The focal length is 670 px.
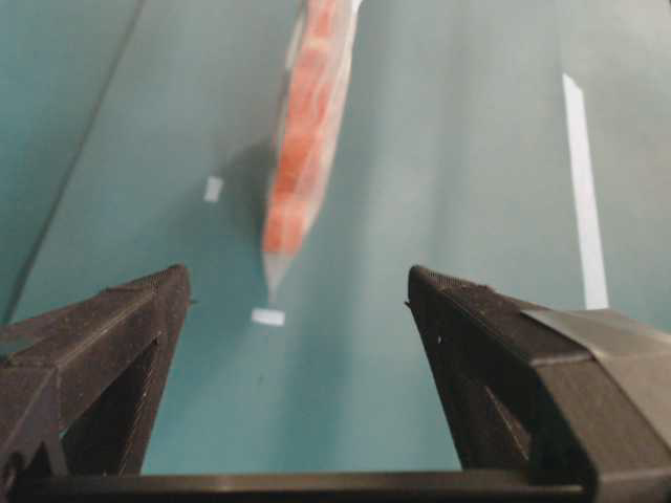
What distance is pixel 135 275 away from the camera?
14.49 inches

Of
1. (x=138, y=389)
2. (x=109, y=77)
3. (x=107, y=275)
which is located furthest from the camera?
(x=109, y=77)

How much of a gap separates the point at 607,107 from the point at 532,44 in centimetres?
8.1

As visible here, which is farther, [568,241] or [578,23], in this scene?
[578,23]

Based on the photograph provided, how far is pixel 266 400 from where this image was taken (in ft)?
1.139

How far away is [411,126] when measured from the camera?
18.60 inches

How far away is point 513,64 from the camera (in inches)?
20.96

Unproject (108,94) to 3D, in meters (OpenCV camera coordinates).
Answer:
(-0.139, -0.098, 0.430)

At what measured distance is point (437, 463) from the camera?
348 millimetres

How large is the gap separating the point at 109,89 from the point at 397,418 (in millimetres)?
274

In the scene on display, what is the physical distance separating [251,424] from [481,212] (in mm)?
210

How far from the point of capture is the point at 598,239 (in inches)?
17.81

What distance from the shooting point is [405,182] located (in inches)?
17.46

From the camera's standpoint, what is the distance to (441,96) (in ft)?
1.623

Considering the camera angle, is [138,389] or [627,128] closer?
[138,389]

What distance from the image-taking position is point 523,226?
0.445m

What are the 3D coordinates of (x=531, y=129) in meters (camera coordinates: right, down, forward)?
(0.155, -0.088, 0.496)

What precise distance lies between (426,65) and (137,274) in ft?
0.907

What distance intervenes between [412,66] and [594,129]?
0.149 metres

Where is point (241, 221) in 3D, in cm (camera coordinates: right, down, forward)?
(-4.9, -1.5, 40.1)

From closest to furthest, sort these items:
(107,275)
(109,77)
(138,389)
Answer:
(138,389), (107,275), (109,77)

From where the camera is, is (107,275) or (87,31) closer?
(107,275)

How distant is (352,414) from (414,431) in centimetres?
3.5
